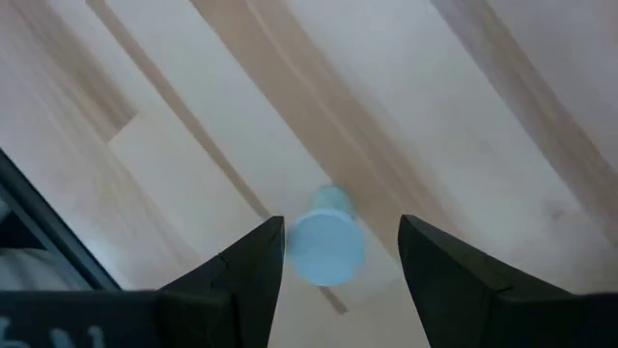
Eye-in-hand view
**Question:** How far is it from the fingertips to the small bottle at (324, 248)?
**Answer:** 0.010 m

